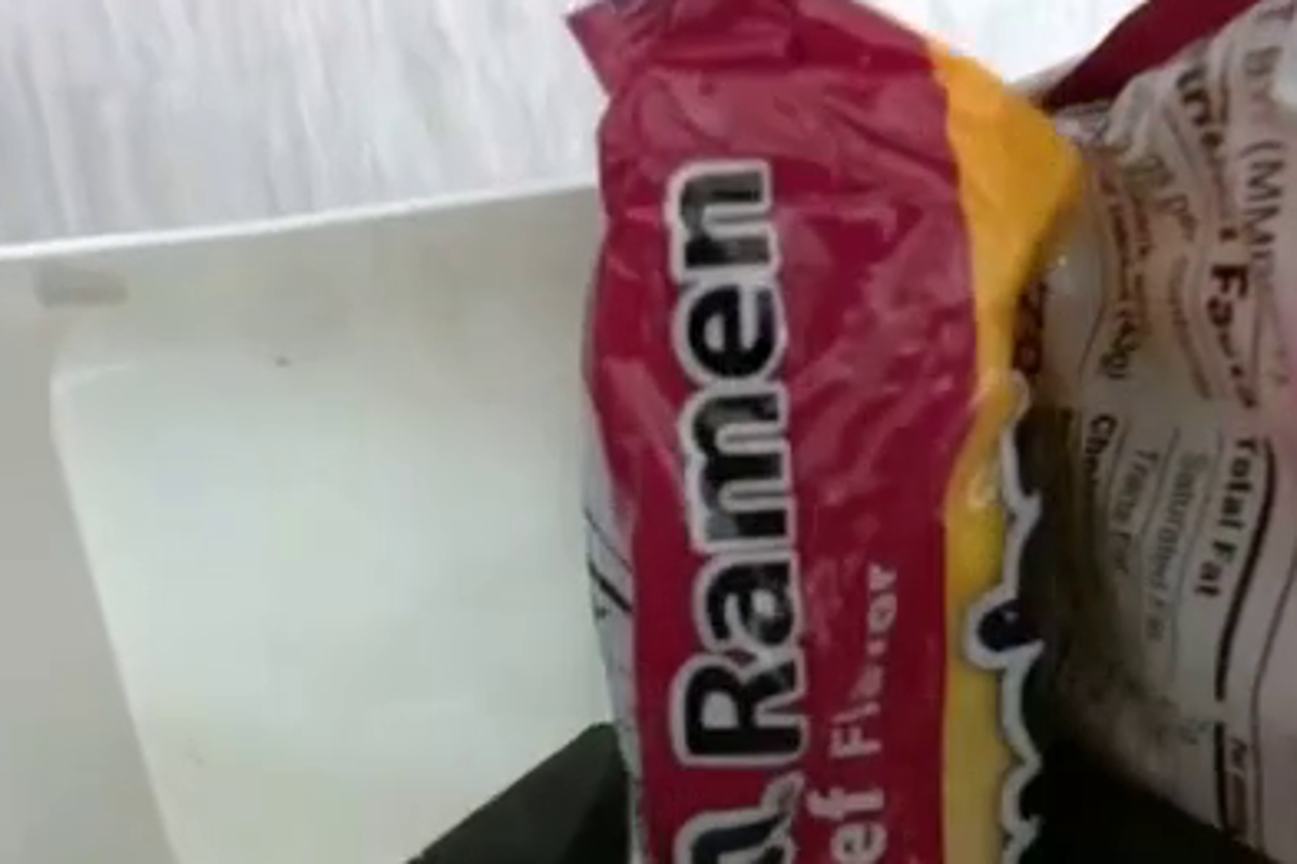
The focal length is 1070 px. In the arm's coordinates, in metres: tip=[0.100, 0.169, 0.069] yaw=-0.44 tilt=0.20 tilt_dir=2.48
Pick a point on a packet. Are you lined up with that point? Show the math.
Packet: at (835, 173)
Where the gripper would land: (791, 760)
Offset right in the picture ~ 0.004 m
Offset up in the picture ~ 0.055 m
Picture right, in the arm's axes = (cos(yaw), sin(yaw)) = (cos(-0.44), sin(-0.44)) = (0.905, -0.426)
Picture up, in the arm's axes = (-sin(yaw), cos(yaw)) = (0.426, 0.905)
Move = offset right * picture right + offset up * picture up = 0.004 * (0.905, -0.426) + 0.055 * (0.426, 0.905) = (0.027, 0.048) m
Goal = tip + move = (0.100, 0.169) + (0.027, 0.048) = (0.127, 0.217) m
Length of the move = sqrt(0.027**2 + 0.048**2) = 0.055 m
Lined up (within 0.02 m)? 0.055 >= 0.02, so no
